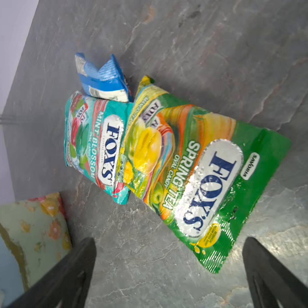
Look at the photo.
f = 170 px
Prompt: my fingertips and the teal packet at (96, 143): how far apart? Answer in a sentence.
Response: Distance is 19.7 cm.

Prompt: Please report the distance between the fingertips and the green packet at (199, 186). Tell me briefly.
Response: Looks like 7.3 cm.

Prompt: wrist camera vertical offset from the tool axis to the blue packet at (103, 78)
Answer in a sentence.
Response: Offset is 6.6 cm up.

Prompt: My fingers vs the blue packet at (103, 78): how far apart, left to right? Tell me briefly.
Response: Roughly 8.3 cm left.

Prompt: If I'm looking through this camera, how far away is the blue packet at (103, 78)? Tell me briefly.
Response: 22.0 cm, roughly.

